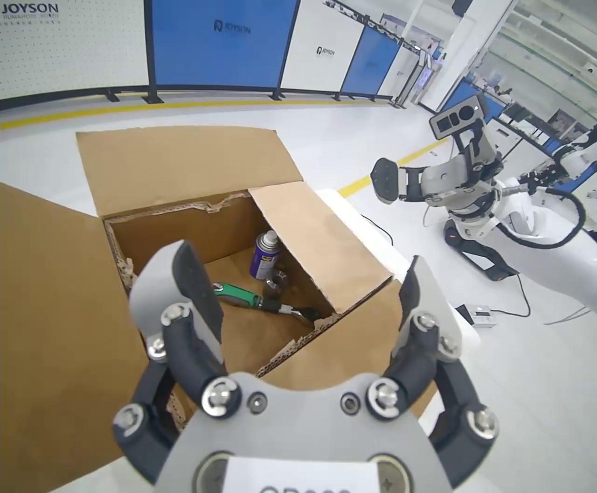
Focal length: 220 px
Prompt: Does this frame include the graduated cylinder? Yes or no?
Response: no

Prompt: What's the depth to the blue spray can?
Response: ~0.37 m

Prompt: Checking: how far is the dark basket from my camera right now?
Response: The camera can't see the dark basket from here.

